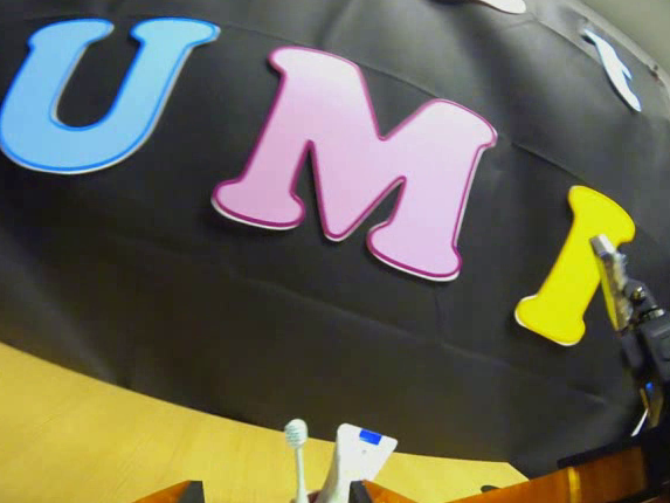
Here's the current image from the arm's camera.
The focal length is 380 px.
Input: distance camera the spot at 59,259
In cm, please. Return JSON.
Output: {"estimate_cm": 43.5}
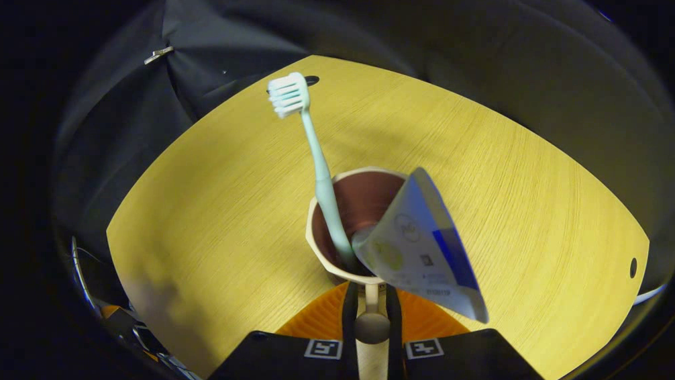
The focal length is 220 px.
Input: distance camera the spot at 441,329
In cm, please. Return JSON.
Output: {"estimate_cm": 7.0}
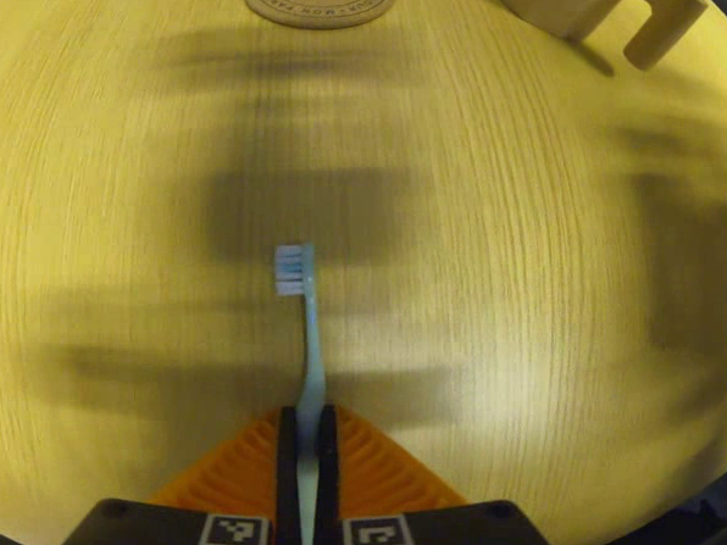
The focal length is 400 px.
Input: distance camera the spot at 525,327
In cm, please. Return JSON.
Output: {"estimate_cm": 15.4}
